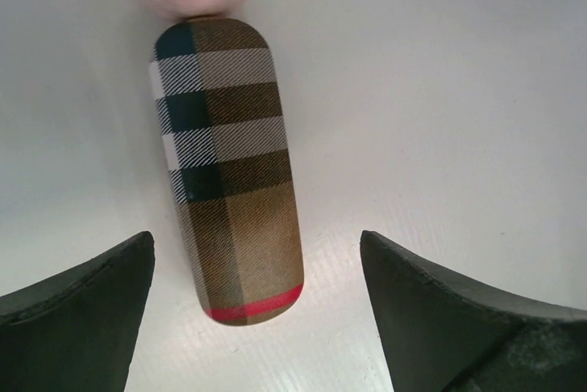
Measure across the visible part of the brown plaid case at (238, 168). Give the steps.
Actual size ≈ 5.8 cm
Edges: (172, 181), (289, 159)
Size in pixels = √((289 − 172)² + (181 − 159)²) = 119 px
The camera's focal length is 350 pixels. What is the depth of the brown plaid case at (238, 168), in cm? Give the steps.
Distance from the camera = focal length × actual size ÷ size in pixels = 350 × 5.8 ÷ 119 = 17.1 cm
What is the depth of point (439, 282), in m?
0.089
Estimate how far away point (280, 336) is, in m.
0.230
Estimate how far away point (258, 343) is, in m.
0.227
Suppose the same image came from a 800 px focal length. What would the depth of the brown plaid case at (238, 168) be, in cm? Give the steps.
Distance from the camera = focal length × actual size ÷ size in pixels = 800 × 5.8 ÷ 119 = 39.0 cm
